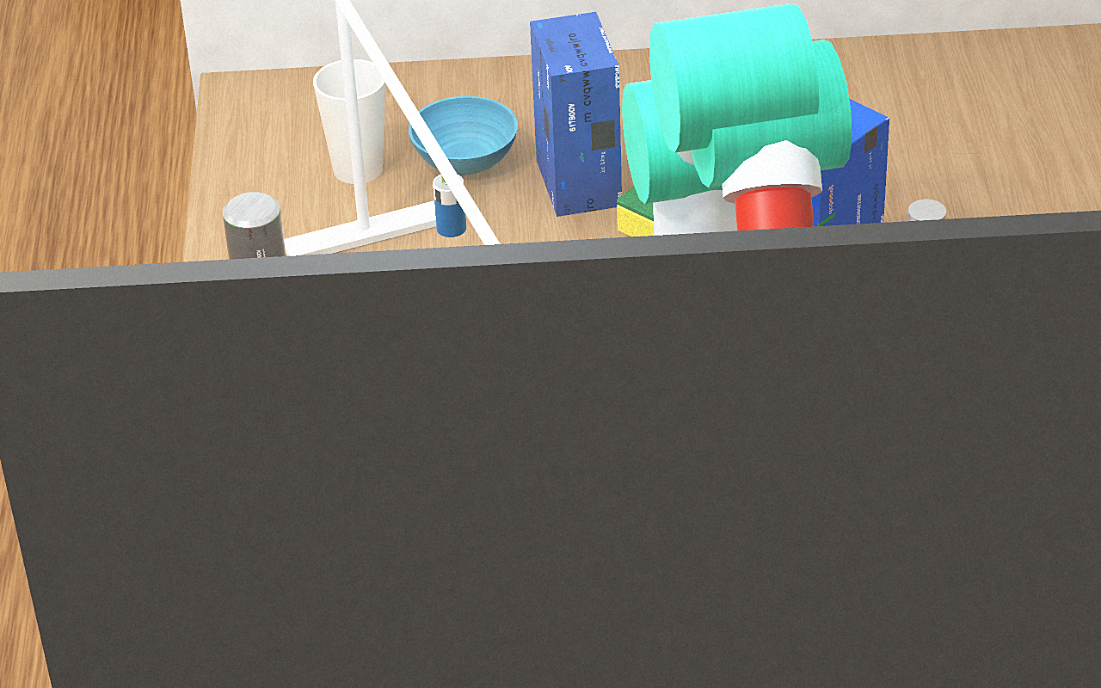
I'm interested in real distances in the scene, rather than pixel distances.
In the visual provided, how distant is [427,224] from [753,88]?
0.542 m

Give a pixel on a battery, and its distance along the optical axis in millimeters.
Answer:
(447, 210), 2252 millimeters

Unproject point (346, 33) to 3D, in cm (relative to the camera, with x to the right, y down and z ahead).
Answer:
(-18.9, -28.8, 245.4)

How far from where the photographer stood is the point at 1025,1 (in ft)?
9.309

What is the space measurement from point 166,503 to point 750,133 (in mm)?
686

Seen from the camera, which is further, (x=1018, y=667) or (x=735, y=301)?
(x=1018, y=667)

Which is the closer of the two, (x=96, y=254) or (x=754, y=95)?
(x=754, y=95)

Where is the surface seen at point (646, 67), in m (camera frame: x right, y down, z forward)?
(0.102, -0.295, 2.825)

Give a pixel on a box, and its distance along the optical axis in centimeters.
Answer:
[576,113], 255.3 centimeters

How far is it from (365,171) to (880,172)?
20.84 inches

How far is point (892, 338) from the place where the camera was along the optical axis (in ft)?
5.421

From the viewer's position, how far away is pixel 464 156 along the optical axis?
270.4cm

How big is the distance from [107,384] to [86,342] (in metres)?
0.036

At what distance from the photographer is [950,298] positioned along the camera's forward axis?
1634 mm

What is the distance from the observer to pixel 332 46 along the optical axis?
2.833 m

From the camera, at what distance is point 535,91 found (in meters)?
2.631

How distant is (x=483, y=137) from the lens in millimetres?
2722

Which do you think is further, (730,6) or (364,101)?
(730,6)

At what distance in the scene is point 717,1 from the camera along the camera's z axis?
281.9 centimetres
